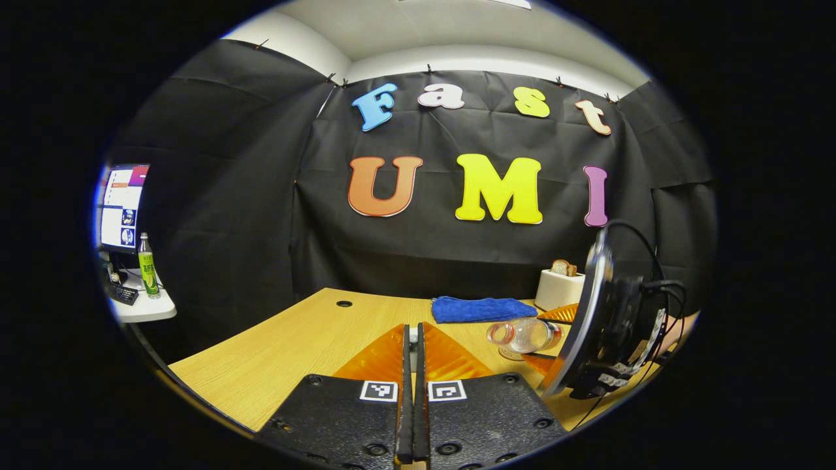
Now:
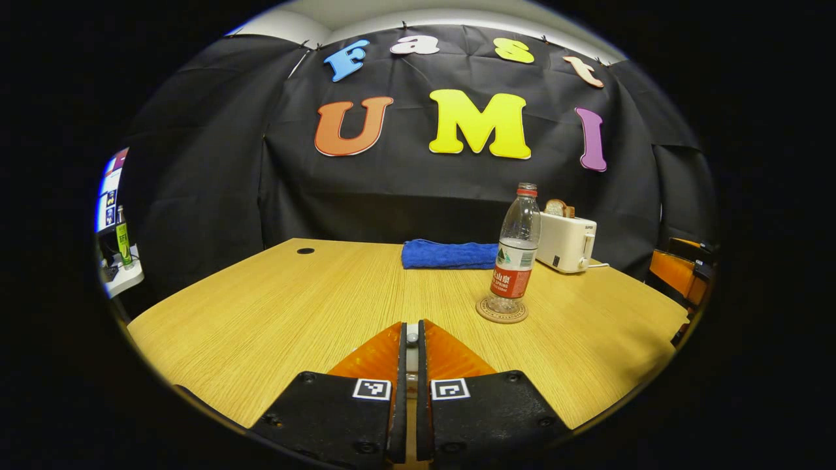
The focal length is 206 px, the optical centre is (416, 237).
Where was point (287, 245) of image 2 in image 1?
[323, 295]
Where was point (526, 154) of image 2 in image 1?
[538, 219]
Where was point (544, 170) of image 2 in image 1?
[552, 233]
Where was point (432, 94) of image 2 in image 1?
[459, 158]
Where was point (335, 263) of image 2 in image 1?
[373, 317]
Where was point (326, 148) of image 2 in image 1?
[359, 206]
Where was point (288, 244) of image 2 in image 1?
[324, 295]
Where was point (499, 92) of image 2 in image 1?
[518, 156]
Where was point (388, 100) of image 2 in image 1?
[418, 162]
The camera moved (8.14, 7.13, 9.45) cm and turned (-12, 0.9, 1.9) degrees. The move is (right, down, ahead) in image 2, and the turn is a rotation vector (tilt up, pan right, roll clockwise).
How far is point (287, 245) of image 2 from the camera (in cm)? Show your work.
Match in image 1: (323, 295)
Lens distortion: too large to triangulate
Depth by eye: about 54.4 cm
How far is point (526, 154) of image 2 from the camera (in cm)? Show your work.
Match in image 1: (538, 219)
Lens distortion: too large to triangulate
Depth by eye: about 53.2 cm
